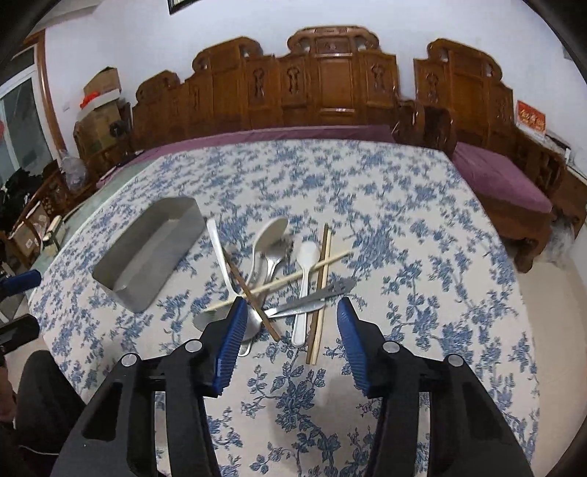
- Is the distance from the camera to the spot at (404, 241) smaller than the distance from the camera to the spot at (442, 101)? Return a boolean.
- true
- What's the range from the camera to the spot at (163, 92)? Answer in a sentence.
- The depth of the spot at (163, 92) is 126.3cm.
- Which is farther from the spot the photo was taken from, the spot at (436, 333) or the spot at (237, 104)? Answer in a sentence.
- Of the two, the spot at (436, 333) and the spot at (237, 104), the farther is the spot at (237, 104).
- Range to the spot at (187, 218)? Answer in a sentence.
- The distance between the lens and the spot at (187, 218) is 32.9cm.
- Tell me the distance from the viewpoint to the spot at (235, 320). Answer in a sentence.
- The spot at (235, 320) lies at roughly 9.8cm from the camera.
